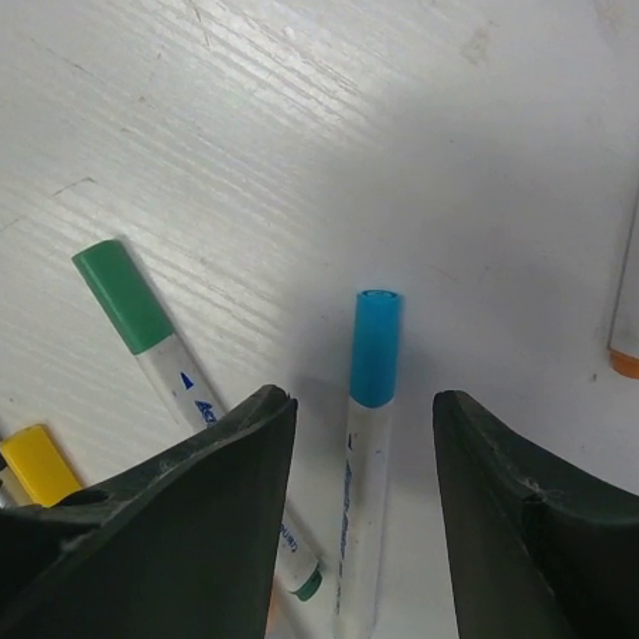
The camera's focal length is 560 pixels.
<question>Because of the orange cap seen at 636,369, which side of the frame is the risky lane, left or right?</question>
<answer>Right.</answer>
<question>Seen through the back of a slide of this image, which side holds the orange cap seen at 636,369, left or right?</question>
<answer>Left.</answer>
<question>If the photo were rotated a quarter turn clockwise, would the green cap seen at 106,265 end up nearer the top or bottom?</question>
<answer>Top.</answer>
